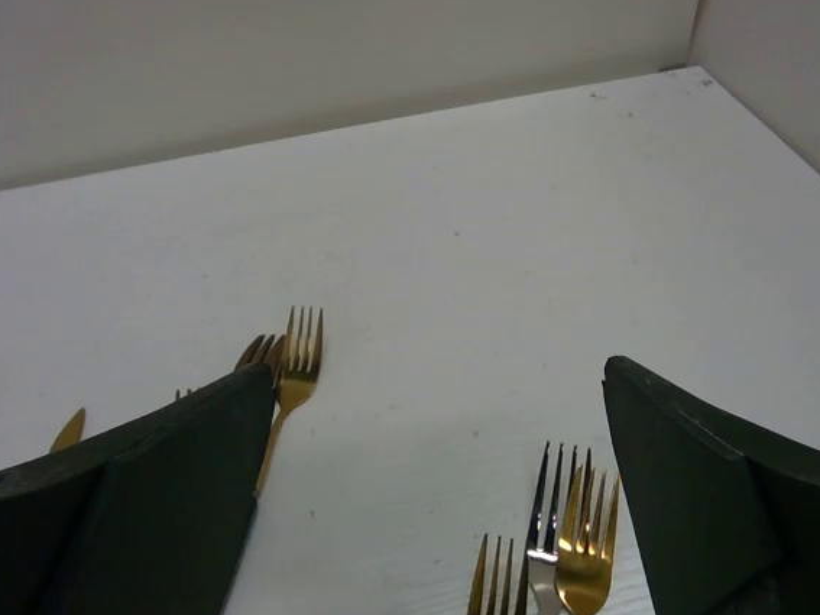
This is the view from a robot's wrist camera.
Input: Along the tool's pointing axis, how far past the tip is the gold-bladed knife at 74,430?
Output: 6.2 centimetres.
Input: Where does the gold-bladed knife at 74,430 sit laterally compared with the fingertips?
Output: Left 20.3 centimetres.
